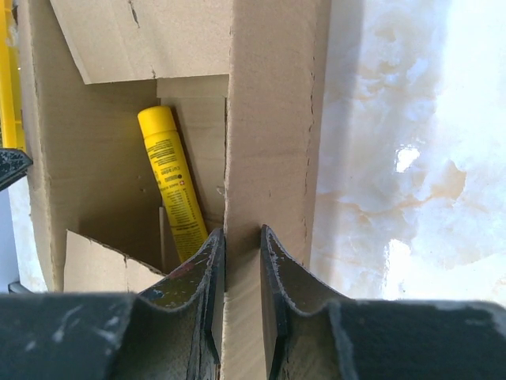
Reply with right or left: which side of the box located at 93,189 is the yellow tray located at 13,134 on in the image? Left
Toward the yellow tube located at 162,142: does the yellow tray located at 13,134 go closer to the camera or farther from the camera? Closer
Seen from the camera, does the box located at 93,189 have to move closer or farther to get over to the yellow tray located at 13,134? Farther
